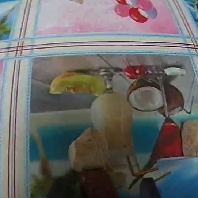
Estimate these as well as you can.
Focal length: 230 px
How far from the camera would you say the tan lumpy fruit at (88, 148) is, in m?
0.136 metres
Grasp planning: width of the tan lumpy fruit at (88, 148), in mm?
23 millimetres
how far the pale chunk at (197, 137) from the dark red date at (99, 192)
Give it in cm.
6.7 centimetres
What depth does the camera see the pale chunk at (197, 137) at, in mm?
128 millimetres
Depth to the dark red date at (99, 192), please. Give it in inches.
5.0 inches
